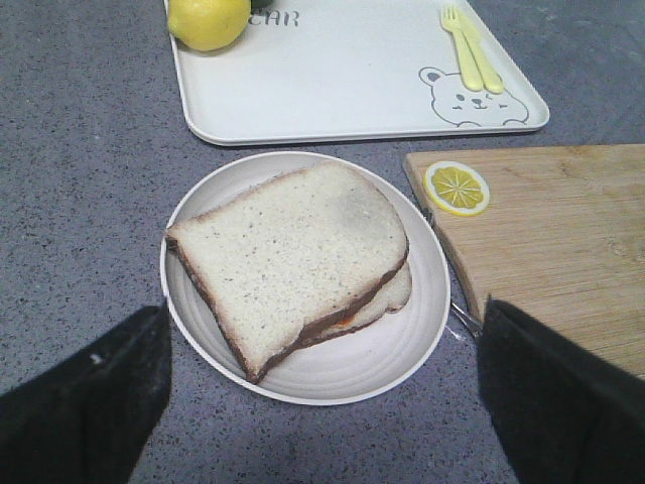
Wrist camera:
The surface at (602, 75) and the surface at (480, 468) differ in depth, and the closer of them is the surface at (480, 468).
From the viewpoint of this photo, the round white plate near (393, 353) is 0.330 m away.
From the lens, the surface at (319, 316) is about 0.293 m away.
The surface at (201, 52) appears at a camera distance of 0.482 m.
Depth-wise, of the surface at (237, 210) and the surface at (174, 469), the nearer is the surface at (174, 469).
